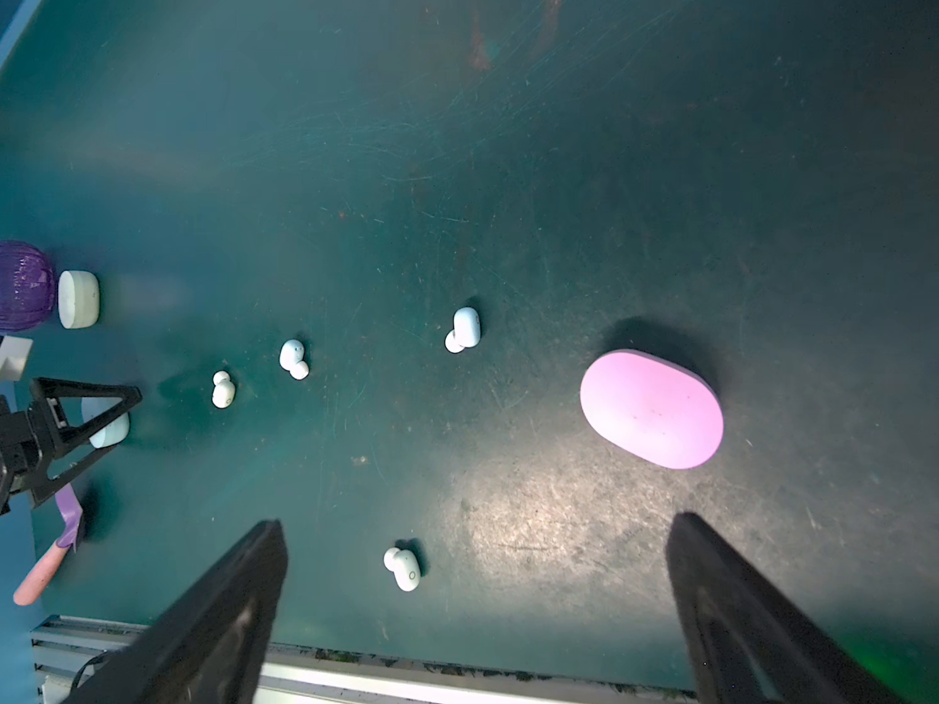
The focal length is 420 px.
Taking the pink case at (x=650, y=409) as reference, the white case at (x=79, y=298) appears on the left side in the photo.
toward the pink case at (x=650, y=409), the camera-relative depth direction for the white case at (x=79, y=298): closer
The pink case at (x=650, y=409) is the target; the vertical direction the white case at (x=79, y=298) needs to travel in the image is down.
